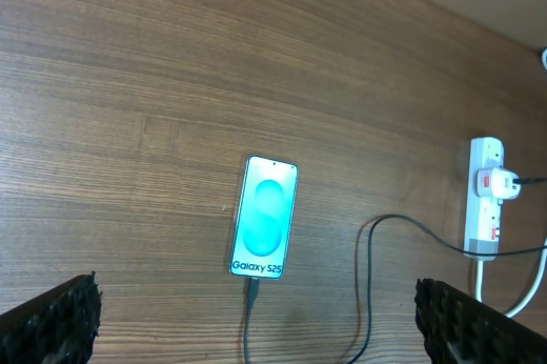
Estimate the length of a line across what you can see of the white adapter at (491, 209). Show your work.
Physical size ~ 19.1 cm
Edge pixels: (489, 252), (496, 139)
Size in the image = sqrt((496 - 489)**2 + (252 - 139)**2) = 113 px
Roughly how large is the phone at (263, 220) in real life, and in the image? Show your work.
Physical size ~ 14.3 cm
Edge pixels: (255, 275), (273, 160)
Size in the image = sqrt((273 - 255)**2 + (275 - 160)**2) = 116 px
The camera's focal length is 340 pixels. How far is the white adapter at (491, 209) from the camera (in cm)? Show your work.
Distance from the camera = focal length * physical size / size in the image = 340 * 19.1 / 113 = 57.5 cm
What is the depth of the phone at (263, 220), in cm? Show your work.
Distance from the camera = focal length * physical size / size in the image = 340 * 14.3 / 116 = 41.9 cm
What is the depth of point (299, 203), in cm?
45.0
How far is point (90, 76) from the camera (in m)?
0.360
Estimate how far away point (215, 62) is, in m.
0.414
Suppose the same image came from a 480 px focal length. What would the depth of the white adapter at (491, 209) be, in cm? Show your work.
Distance from the camera = focal length * physical size / size in the image = 480 * 19.1 / 113 = 81.1 cm
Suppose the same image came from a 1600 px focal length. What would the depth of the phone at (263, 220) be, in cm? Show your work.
Distance from the camera = focal length * physical size / size in the image = 1600 * 14.3 / 116 = 197.2 cm
